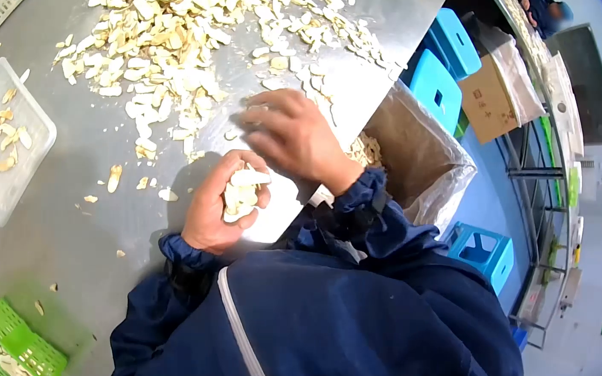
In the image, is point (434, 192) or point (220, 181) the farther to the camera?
point (434, 192)

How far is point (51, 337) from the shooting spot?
0.236 m

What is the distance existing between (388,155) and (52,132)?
933mm

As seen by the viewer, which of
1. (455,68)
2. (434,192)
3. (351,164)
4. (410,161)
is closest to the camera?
(351,164)

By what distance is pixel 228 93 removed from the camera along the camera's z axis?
36.2 cm

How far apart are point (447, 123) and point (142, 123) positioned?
92.8 centimetres

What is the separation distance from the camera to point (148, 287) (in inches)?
10.81

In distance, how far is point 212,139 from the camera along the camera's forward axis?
0.354 meters

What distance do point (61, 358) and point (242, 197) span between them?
16.87 inches

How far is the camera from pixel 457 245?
141.9 centimetres

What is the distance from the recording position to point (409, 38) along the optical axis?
50.4 centimetres

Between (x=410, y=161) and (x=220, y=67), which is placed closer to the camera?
(x=220, y=67)

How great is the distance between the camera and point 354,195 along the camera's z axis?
0.342 metres

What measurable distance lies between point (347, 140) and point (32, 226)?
21.38 inches

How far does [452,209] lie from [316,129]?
0.477 meters

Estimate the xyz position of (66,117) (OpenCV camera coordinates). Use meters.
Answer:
(-0.348, -0.116, 0.270)

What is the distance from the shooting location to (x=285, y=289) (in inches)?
8.67

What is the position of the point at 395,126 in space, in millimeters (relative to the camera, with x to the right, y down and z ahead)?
(296, -186, 759)

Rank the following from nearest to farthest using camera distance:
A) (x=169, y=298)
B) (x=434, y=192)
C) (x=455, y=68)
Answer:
1. (x=169, y=298)
2. (x=434, y=192)
3. (x=455, y=68)

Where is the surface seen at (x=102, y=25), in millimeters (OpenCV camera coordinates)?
(-302, -273, 270)

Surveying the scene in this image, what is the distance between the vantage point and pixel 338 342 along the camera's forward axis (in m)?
0.165

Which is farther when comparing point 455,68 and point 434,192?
point 455,68

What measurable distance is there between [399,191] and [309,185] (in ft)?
2.210
